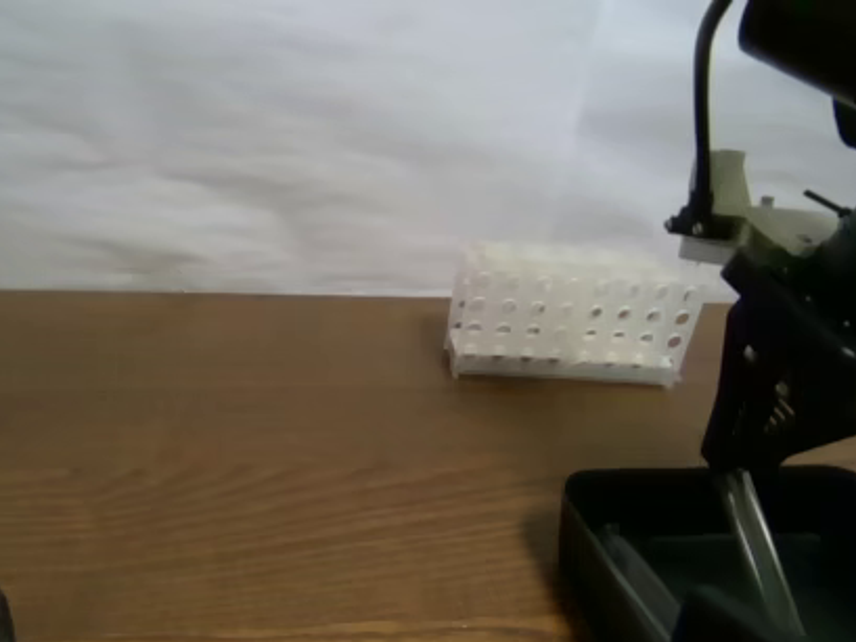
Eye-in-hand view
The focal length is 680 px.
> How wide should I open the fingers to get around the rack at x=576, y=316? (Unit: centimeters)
9.7
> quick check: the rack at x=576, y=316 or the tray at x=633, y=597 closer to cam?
tray
